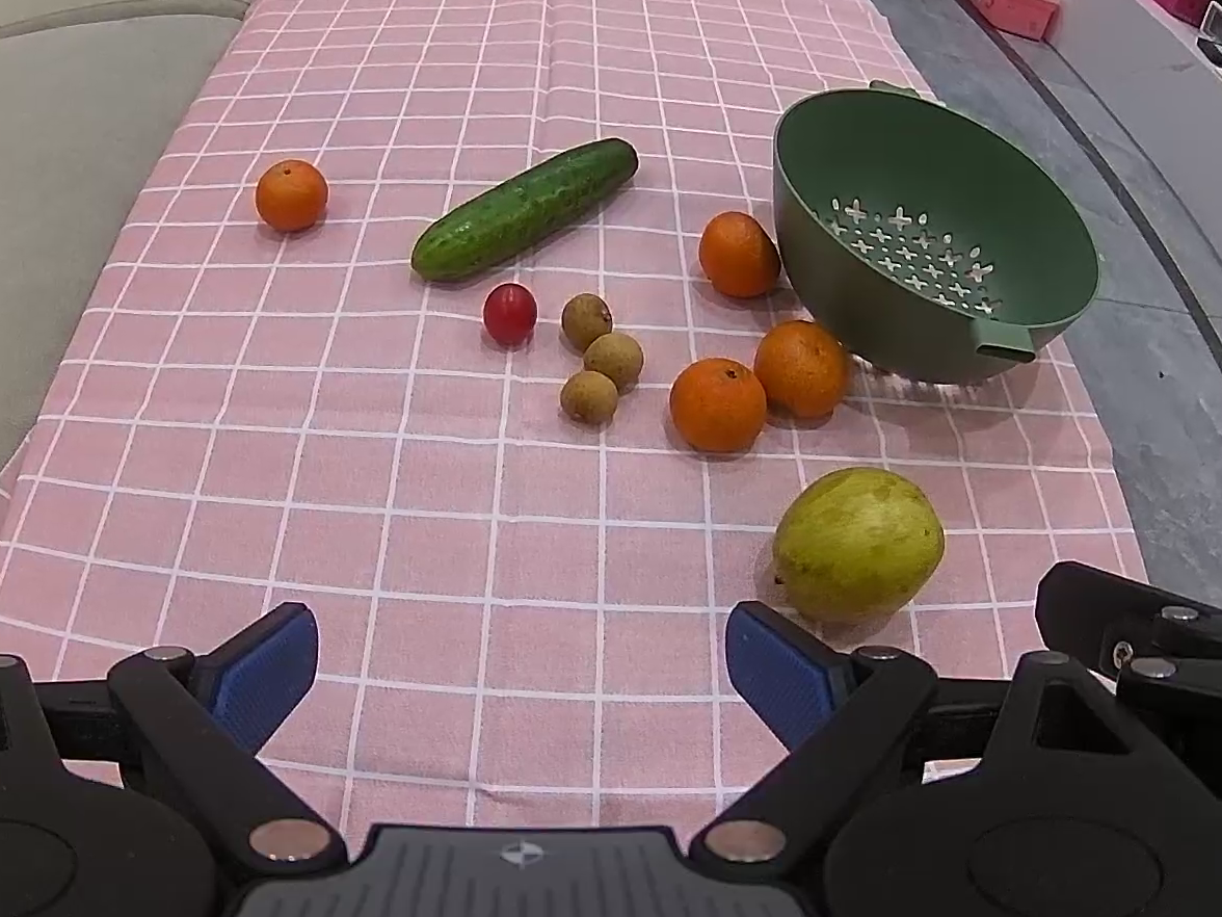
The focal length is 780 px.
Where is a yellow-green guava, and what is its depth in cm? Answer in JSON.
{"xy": [856, 545], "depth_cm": 27.4}
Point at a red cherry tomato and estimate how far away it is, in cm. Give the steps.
Location: (510, 314)
Edges: (510, 282), (510, 349)
Size in pixels = 349 - 282 = 67 px
Real size ≈ 3.4 cm
Distance from the camera = focal length * real size / size in pixels = 780 * 3.4 / 67 = 39.6 cm
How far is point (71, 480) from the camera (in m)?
0.35
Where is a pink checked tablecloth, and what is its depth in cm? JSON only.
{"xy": [474, 47], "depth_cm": 58.7}
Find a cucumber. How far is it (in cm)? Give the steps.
Location: (525, 210)
Edges: (507, 179), (542, 244)
Size in pixels = sqrt((542 - 507)^2 + (244 - 179)^2) = 74 px
Real size ≈ 4.2 cm
Distance from the camera = focal length * real size / size in pixels = 780 * 4.2 / 74 = 44.3 cm
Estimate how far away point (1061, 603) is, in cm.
13.4
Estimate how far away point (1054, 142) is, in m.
1.29
